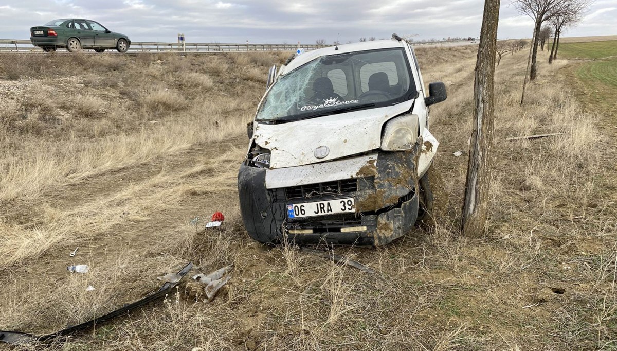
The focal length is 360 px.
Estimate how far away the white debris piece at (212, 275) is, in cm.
326.6
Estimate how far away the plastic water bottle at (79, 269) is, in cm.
369.1
